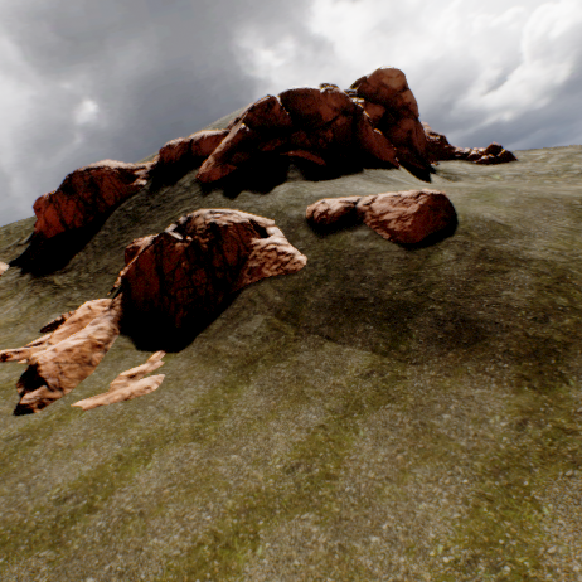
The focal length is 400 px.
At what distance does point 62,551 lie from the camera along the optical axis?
21.3 ft

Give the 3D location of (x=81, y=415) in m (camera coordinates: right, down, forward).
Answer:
(-5.34, 3.14, 10.04)

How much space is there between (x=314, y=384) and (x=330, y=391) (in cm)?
47

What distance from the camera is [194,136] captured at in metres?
24.4

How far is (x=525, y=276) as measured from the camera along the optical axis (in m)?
10.8

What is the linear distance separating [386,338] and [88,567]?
765 centimetres

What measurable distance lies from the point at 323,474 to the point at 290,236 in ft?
30.7

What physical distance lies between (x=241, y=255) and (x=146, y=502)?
351 inches

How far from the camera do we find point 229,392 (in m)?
10.1

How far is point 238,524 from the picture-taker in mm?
6564

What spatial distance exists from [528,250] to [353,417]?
24.2 ft

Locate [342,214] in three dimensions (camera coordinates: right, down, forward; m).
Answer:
(1.82, -2.77, 14.68)

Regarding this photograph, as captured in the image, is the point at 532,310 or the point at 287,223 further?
the point at 287,223

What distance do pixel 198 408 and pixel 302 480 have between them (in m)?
3.48

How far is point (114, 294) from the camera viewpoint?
16489 millimetres

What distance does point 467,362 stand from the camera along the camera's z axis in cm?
919

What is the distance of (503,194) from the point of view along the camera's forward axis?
16067 mm

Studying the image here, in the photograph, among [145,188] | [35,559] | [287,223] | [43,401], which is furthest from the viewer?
[145,188]

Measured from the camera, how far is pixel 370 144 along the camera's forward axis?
2331 cm

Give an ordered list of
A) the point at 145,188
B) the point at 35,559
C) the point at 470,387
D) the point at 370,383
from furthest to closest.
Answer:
1. the point at 145,188
2. the point at 370,383
3. the point at 470,387
4. the point at 35,559

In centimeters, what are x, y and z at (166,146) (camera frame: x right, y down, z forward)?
(-769, -892, 2457)

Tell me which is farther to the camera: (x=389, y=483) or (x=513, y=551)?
(x=389, y=483)

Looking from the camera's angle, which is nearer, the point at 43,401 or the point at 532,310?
the point at 532,310
